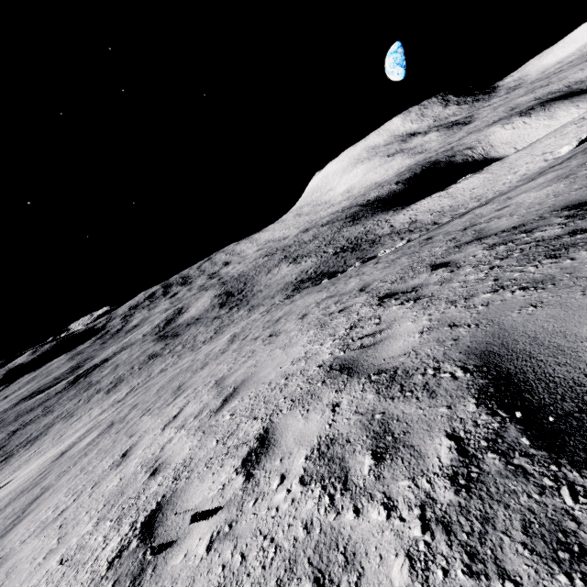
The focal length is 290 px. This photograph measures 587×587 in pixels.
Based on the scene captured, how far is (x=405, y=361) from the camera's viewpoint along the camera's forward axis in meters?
2.40

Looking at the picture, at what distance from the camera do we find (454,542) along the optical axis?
1034 millimetres

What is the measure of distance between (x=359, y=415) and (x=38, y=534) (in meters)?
5.59

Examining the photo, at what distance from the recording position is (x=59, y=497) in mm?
5852

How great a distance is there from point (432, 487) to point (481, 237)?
5.36 m

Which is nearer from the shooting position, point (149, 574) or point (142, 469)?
point (149, 574)

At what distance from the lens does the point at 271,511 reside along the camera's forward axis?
1.71 metres

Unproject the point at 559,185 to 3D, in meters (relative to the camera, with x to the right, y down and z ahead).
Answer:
(5.51, -2.23, 6.07)

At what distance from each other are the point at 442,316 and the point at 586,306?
1.09 metres

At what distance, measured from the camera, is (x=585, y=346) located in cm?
153

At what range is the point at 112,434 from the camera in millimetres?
9406

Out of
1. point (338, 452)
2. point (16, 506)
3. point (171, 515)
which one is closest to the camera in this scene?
point (338, 452)

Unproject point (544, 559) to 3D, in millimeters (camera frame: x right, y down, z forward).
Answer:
(741, 787, 867)

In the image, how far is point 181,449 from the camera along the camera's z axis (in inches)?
149

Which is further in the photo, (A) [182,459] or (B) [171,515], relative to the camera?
(A) [182,459]

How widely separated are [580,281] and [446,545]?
2176 mm

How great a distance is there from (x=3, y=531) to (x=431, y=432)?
30.6ft

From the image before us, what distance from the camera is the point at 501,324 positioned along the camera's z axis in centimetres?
217

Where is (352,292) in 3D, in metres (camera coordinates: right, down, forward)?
(1.53, -0.04, 7.61)

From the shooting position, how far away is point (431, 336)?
102 inches

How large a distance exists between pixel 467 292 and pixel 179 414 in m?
5.65

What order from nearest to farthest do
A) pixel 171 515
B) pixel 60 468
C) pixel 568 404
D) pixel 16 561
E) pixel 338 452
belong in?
1. pixel 568 404
2. pixel 338 452
3. pixel 171 515
4. pixel 16 561
5. pixel 60 468
